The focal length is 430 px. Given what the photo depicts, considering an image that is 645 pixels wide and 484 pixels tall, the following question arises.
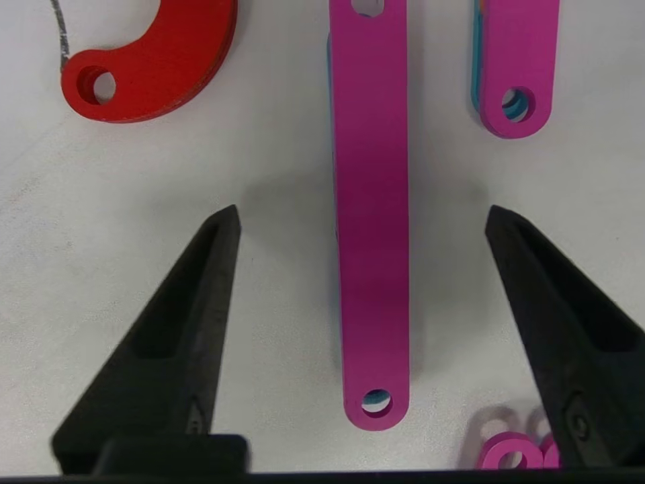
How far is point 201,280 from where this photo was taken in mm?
92

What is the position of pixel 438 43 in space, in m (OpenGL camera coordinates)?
(0.034, 0.058, -0.125)

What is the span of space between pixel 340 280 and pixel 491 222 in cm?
4.4

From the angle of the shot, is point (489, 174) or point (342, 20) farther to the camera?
point (489, 174)

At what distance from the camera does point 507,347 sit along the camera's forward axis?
0.465 ft

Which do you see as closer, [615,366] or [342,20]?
[615,366]

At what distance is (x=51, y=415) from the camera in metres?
0.14

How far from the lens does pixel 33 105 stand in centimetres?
12.4

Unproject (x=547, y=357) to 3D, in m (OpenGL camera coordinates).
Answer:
(0.046, -0.024, -0.087)

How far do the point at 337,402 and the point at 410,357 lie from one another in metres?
0.03

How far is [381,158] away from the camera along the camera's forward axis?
117 millimetres

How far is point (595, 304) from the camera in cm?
8.5

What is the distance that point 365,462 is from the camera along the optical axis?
14.6cm

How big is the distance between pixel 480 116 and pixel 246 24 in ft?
0.23

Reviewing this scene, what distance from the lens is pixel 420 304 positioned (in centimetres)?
13.8

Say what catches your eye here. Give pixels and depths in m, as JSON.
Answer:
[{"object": "long pink strip", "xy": [371, 222], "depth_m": 0.119}]

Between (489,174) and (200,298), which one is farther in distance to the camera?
(489,174)

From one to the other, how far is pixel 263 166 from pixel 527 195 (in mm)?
82
